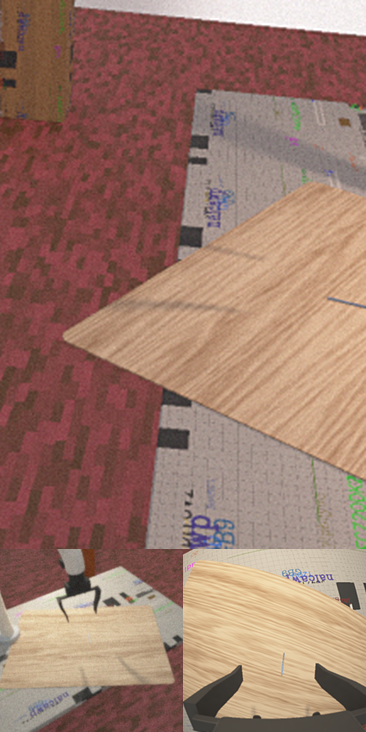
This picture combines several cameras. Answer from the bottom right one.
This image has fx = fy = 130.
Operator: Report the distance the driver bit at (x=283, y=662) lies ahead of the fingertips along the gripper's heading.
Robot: 4.3 in
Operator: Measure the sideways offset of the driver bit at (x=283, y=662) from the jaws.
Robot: Right by 0.6 in
